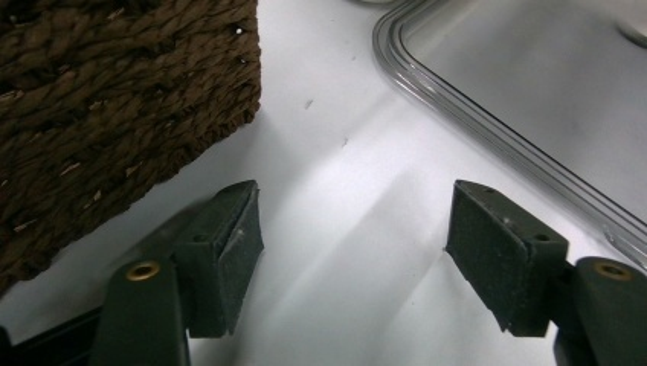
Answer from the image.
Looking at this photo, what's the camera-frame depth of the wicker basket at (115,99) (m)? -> 0.077 meters
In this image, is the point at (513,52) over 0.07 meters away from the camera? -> yep
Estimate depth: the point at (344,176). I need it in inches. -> 4.7 inches
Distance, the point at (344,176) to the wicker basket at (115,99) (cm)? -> 7.3 centimeters
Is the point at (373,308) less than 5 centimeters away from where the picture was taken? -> nope
